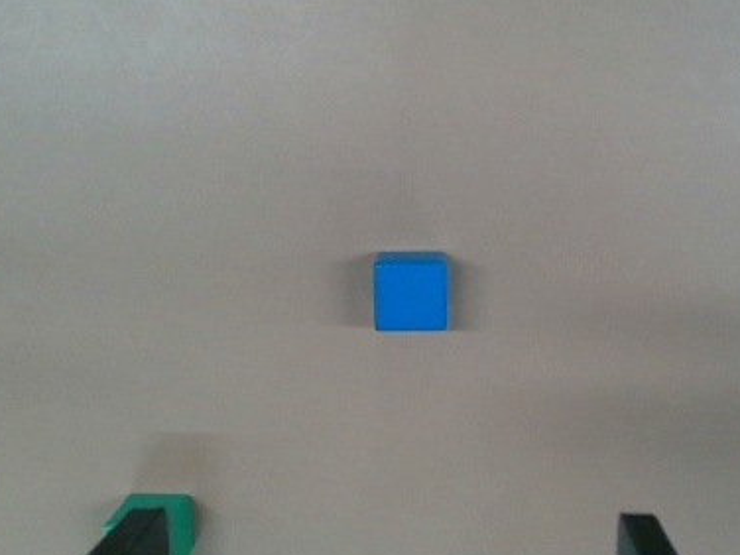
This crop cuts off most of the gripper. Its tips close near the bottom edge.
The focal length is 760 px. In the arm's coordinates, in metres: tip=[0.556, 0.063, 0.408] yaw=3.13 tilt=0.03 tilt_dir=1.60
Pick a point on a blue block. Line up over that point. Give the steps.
Blue block: at (410, 280)
Where the gripper would land: (430, 262)
Error right in the image ~ -0.014 m
Error up in the image ~ -0.012 m
Image right, in the arm's axes = (cos(yaw), sin(yaw)) = (cos(3.13), sin(3.13)) = (-1.000, 0.012)
Image up, in the arm's axes = (-sin(yaw), cos(yaw)) = (-0.012, -1.000)
Move = error right * image right + error up * image up = -0.014 * (-1.000, 0.012) + (-0.012) * (-0.012, -1.000) = (0.014, 0.012) m
Goal = tip + move = (0.556, 0.063) + (0.014, 0.012) = (0.570, 0.075) m
Length of the move = sqrt(0.014**2 + 0.012**2) = 0.018 m
Lined up already (within 0.02 m)? 0.018 < 0.02, so yes
